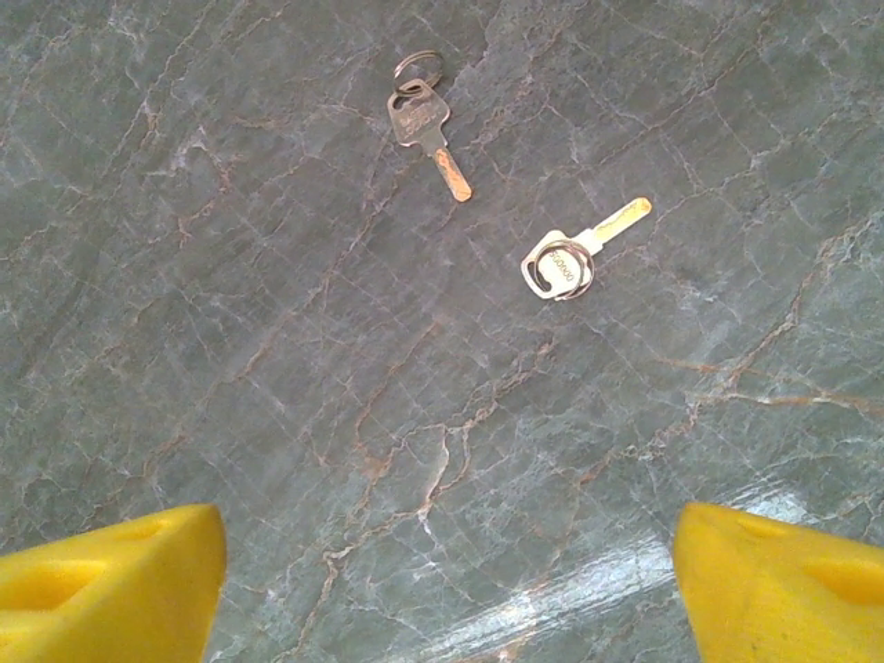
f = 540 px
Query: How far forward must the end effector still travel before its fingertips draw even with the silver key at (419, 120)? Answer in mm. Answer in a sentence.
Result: For the fingertips to be even with the silver key at (419, 120), the arm must advance 163mm.
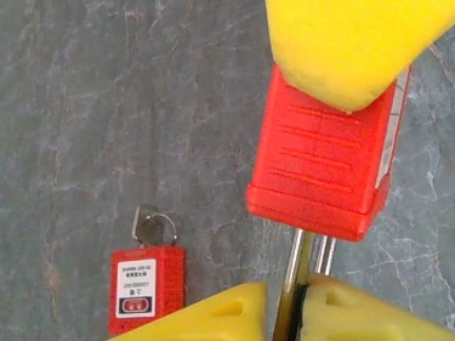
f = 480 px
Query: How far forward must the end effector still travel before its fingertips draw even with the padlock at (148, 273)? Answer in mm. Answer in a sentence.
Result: For the fingertips to be even with the padlock at (148, 273), the arm must advance 128mm.
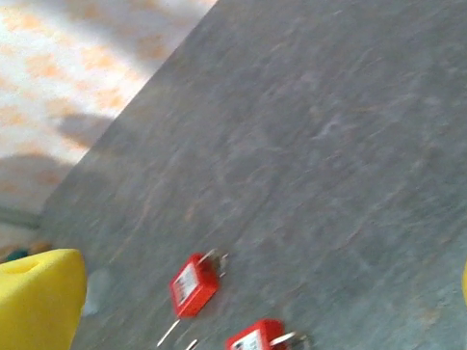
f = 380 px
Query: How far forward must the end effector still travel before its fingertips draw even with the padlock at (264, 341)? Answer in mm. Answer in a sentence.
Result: For the fingertips to be even with the padlock at (264, 341), the arm must advance 104mm.
